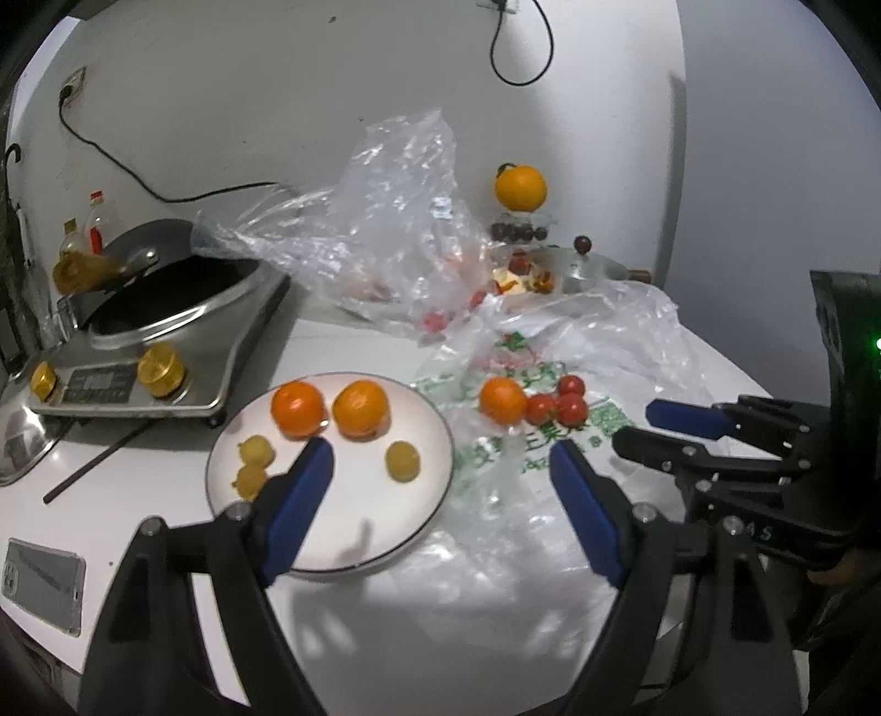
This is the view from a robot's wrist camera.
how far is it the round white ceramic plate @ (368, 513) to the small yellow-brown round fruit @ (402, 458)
I get 4.4 cm.
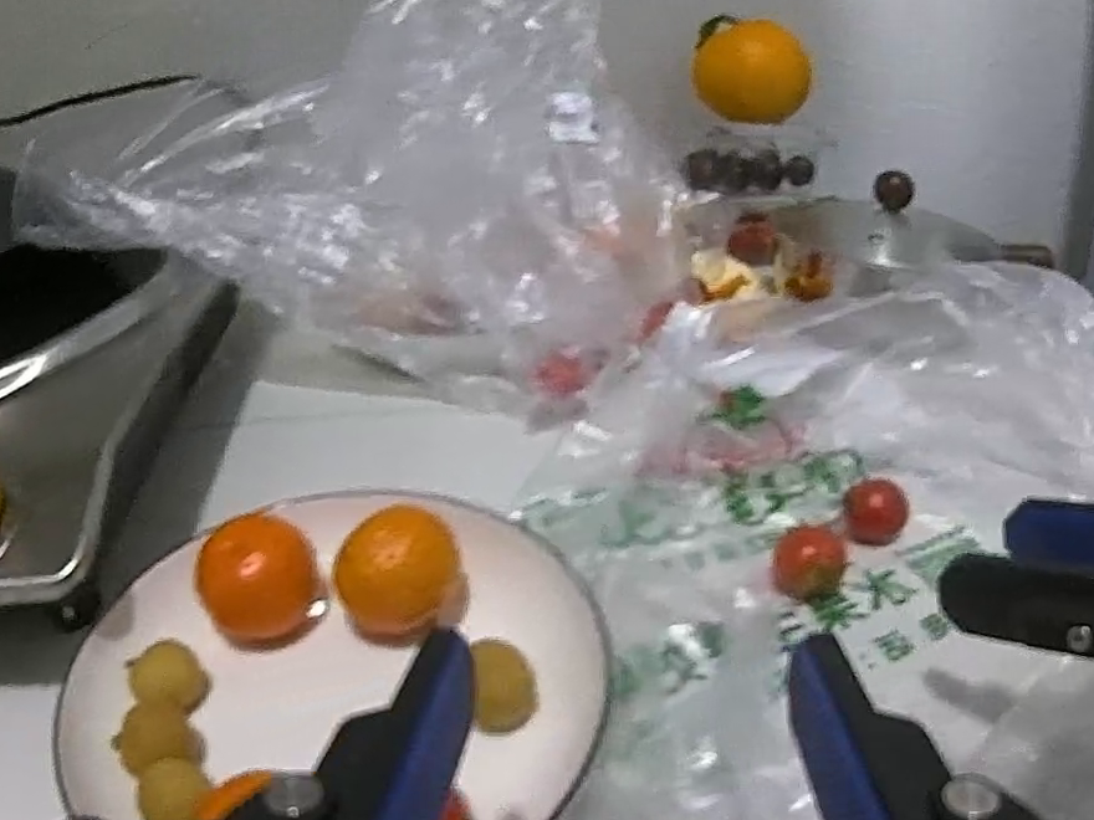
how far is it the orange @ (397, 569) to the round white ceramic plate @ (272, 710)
I get 6.4 cm.
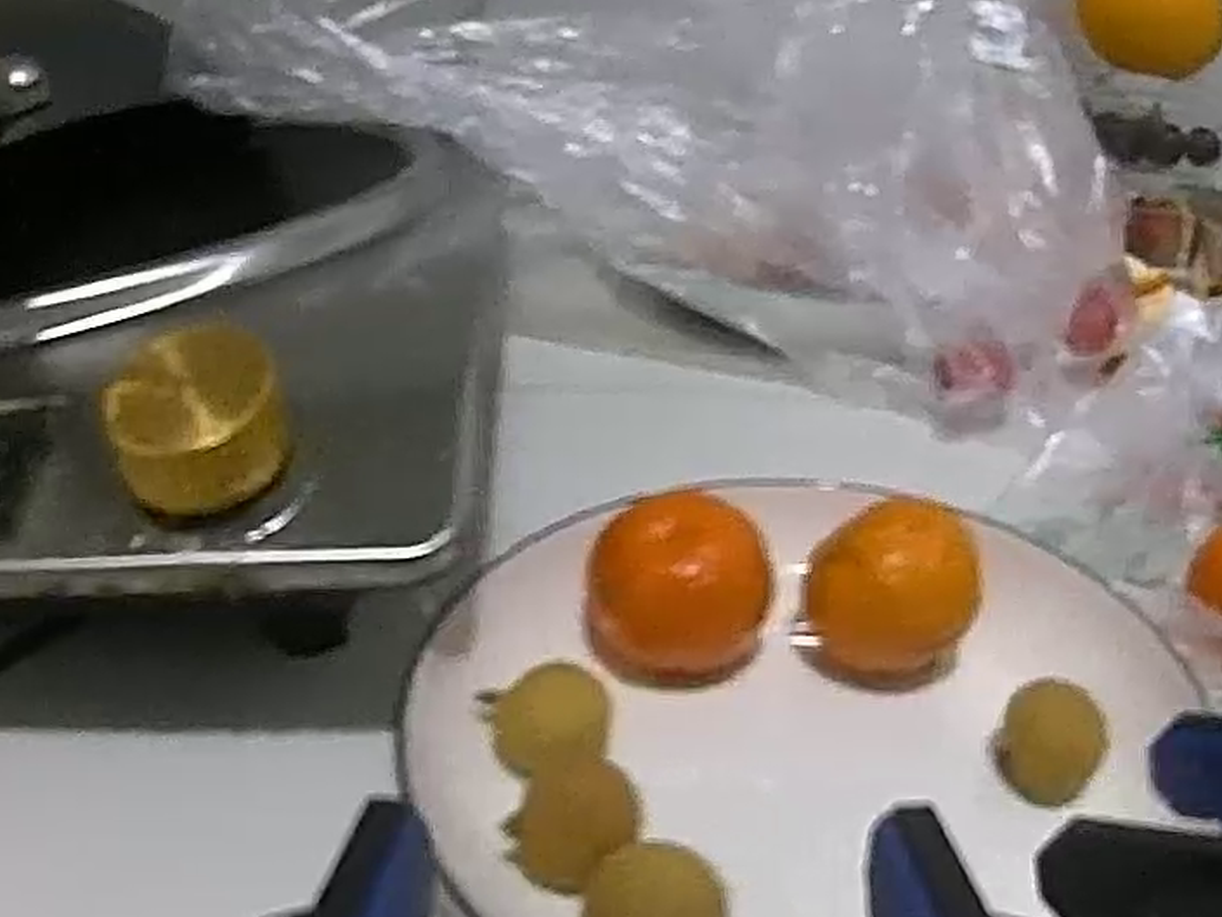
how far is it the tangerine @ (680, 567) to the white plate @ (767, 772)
I get 5.0 cm.
